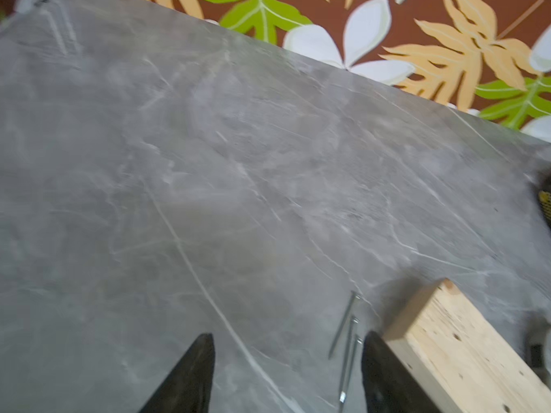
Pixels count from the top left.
Question: What left-right and up-down translation of the end effector aligns it with the wooden block, leaving depth alone, in cm?
Answer: Right by 14.6 cm, down by 12.4 cm

